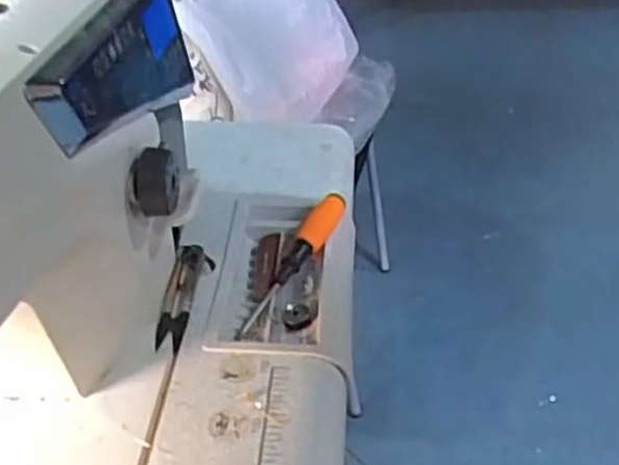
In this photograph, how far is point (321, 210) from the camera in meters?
0.609

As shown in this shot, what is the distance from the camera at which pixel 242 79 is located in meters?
1.184

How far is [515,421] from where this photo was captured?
1.344m

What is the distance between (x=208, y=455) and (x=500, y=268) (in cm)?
141.0

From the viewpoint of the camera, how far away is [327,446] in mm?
455

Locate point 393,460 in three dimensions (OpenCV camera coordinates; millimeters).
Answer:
(136, 369, 1241)

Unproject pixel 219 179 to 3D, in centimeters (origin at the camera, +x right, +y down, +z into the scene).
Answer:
(-7.9, -4.7, 67.7)

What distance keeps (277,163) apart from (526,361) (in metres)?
0.961

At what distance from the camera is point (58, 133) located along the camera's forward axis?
0.395 metres

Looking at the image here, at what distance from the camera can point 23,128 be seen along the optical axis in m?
0.372

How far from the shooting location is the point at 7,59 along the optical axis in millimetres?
381

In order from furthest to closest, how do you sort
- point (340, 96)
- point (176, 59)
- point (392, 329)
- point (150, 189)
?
point (392, 329) → point (340, 96) → point (176, 59) → point (150, 189)

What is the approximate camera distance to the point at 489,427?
133.6cm

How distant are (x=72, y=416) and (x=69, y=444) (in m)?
0.020

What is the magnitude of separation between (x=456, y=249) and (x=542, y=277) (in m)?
0.199

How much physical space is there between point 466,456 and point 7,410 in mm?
951

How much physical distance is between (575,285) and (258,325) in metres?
1.354

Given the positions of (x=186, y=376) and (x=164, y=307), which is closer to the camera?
(x=186, y=376)

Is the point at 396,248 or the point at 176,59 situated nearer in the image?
the point at 176,59

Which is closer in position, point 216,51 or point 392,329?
point 216,51

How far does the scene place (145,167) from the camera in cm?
47.2

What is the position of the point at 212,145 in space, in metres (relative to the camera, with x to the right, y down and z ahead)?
(-0.089, -0.079, 0.709)

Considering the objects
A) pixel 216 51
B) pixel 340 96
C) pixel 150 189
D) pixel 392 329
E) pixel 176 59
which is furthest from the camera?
pixel 392 329
